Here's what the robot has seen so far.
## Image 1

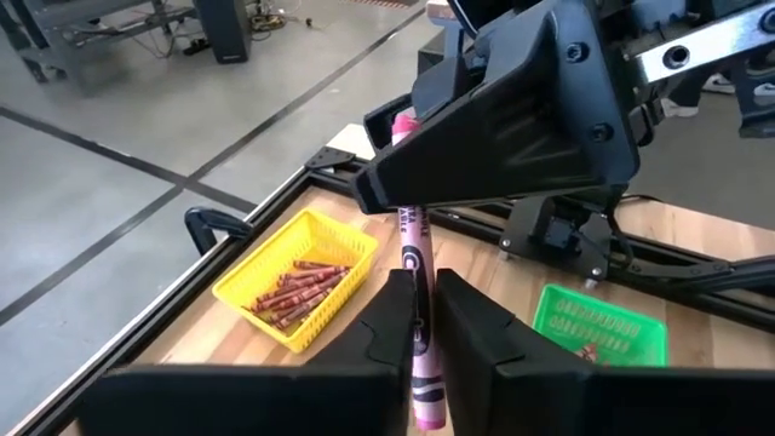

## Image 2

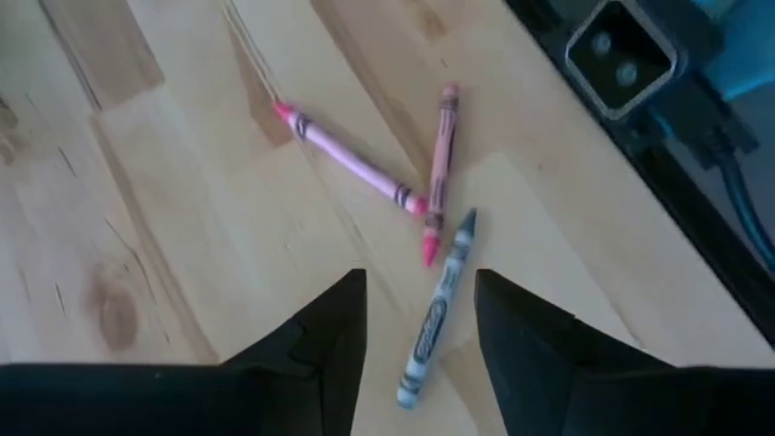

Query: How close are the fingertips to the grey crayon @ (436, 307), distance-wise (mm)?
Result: I estimate 71 mm.
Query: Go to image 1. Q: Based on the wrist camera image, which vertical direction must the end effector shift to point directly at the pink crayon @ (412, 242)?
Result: Up in the wrist-cam view.
